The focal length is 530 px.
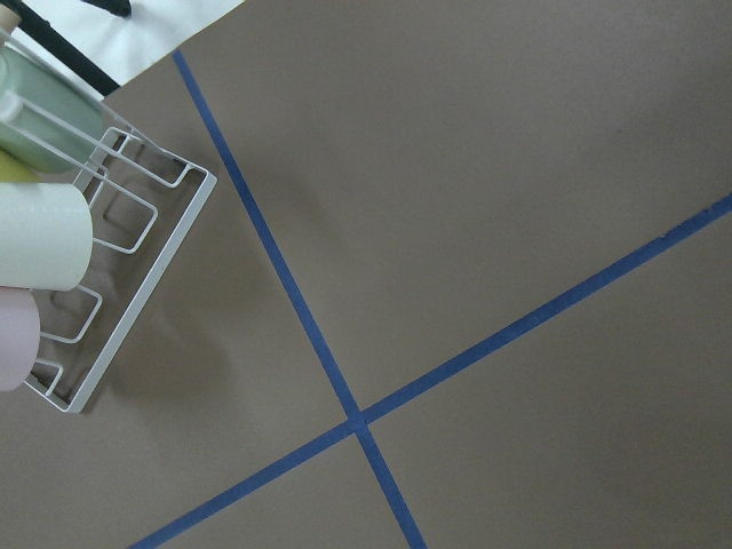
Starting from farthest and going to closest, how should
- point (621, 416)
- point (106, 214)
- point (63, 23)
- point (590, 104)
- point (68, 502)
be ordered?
point (63, 23)
point (106, 214)
point (68, 502)
point (590, 104)
point (621, 416)

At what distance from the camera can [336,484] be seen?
1.182ft

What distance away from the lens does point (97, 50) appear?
694mm

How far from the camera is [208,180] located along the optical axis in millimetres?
448

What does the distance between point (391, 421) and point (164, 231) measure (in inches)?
9.94

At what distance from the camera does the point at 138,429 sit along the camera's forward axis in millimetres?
414

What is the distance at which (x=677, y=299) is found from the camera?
331 mm

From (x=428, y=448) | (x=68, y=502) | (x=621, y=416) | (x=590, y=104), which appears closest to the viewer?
(x=621, y=416)

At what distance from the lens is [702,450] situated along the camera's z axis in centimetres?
30.6

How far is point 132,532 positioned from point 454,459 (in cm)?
24.7

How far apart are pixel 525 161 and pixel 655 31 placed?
0.13 meters

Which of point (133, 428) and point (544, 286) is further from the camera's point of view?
point (133, 428)

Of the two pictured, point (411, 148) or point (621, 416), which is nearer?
point (621, 416)

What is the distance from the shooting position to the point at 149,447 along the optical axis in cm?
40.7

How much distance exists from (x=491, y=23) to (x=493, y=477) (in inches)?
13.36

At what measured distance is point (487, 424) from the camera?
0.34 metres

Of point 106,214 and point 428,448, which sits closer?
point 428,448

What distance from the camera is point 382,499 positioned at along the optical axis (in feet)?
1.15

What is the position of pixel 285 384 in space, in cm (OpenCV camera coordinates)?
(-5.9, 7.9, 38.9)

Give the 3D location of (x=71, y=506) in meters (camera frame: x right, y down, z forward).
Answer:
(-0.230, 0.178, 0.413)

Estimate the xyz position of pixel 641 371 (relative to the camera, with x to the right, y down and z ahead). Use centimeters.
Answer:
(16.8, 5.7, 32.6)

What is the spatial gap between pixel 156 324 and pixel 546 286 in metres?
0.30

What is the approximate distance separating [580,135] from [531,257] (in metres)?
0.10
